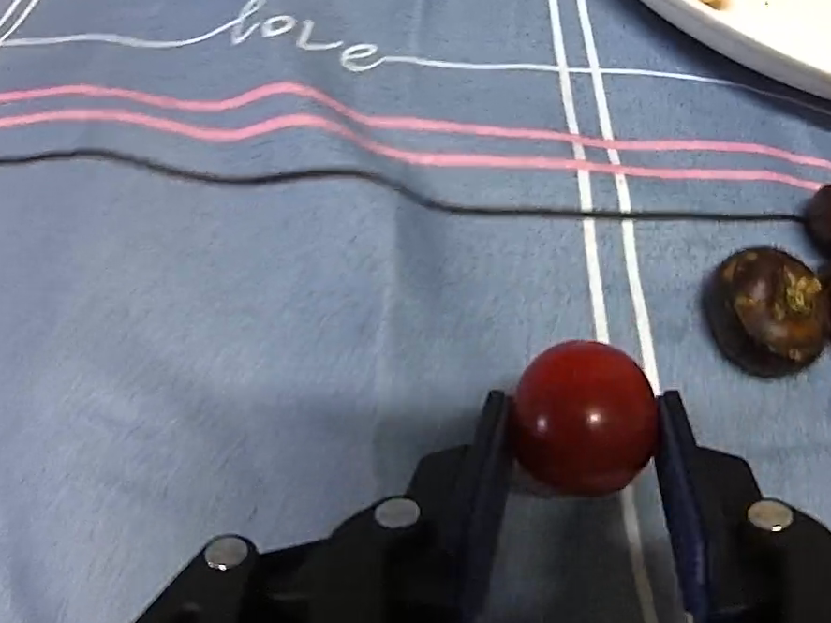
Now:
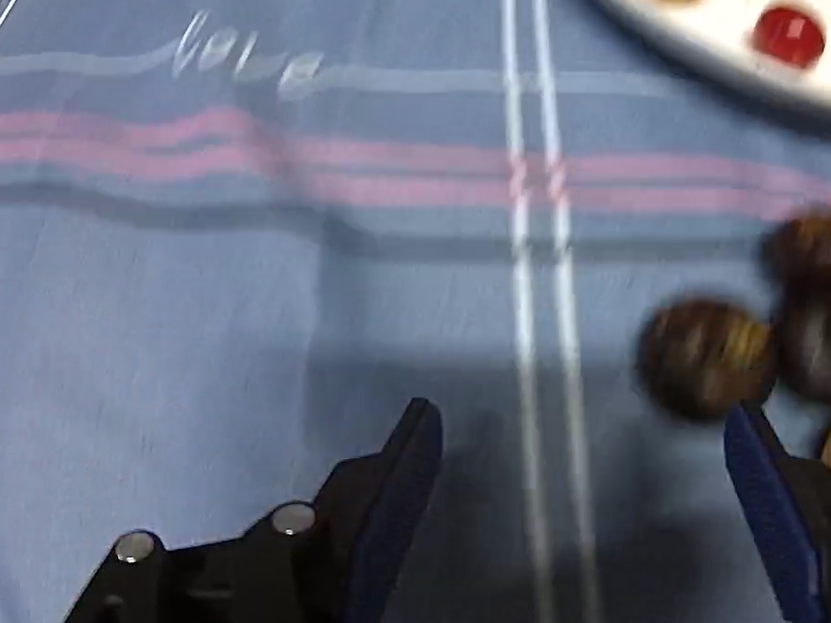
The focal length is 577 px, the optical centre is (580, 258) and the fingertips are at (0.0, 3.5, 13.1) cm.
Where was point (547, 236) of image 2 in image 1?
[609, 207]
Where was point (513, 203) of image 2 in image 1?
[575, 176]
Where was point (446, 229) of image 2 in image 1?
[514, 198]
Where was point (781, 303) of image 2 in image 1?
[826, 264]
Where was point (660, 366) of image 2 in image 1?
[729, 312]
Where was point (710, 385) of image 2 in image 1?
[775, 329]
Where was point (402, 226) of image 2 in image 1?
[471, 195]
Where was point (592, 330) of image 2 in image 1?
[657, 290]
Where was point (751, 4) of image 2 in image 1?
[771, 8]
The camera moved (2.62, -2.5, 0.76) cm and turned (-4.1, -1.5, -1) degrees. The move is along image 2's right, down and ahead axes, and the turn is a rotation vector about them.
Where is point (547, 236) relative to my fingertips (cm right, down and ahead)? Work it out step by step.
Match in image 1: (609, 207)
Lens distortion: small
Without the rotation = (609, 207) rotated by (4.1, 1.5, 1) degrees = (626, 166)
Shift in x = 626 - 547 = 79 px
Pixels from centre = 626 - 580 = 46 px
Depth = (focal length * move right - pixels from centre * move ahead) / shift = (577 * 2.62 - 46 * 0.76) / 79 = (1511.74 - 34.96) / 79 = 1476.78 / 79 = 18.7 cm
Right of the camera = (x - centre x) * depth / focal length = (547 - 580) * 18.7 / 577 = -1.1 cm
Down from the camera = (y - centre y) * depth / focal length = (236 - 258) * 18.7 / 577 = -0.7 cm
Offset = (right, down, depth) - fingertips = (-1.1, -0.7, 18.7) - (0.0, 3.5, 13.1) = (-1.1, -4.2, 5.6) cm
Between the fingers? no
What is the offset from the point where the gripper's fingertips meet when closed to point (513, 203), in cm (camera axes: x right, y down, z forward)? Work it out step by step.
Match in image 1: (575, 176)
Lens distortion: small
Without the rotation = (575, 176) rotated by (4.1, 1.5, 1) degrees = (592, 133)
Shift in x = 592 - 513 = 79 px
Pixels from centre = 592 - 580 = 12 px
Depth = (focal length * move right - pixels from centre * move ahead) / shift = (577 * 2.62 - 12 * 0.76) / 79 = (1511.74 - 9.12) / 79 = 1502.62 / 79 = 19.0 cm
Right of the camera = (x - centre x) * depth / focal length = (513 - 580) * 19.0 / 577 = -2.2 cm
Down from the camera = (y - centre y) * depth / focal length = (203 - 258) * 19.0 / 577 = -1.8 cm
Offset = (right, down, depth) - fingertips = (-2.2, -1.8, 19.0) - (0.0, 3.5, 13.1) = (-2.2, -5.3, 5.9) cm
Between the fingers? no
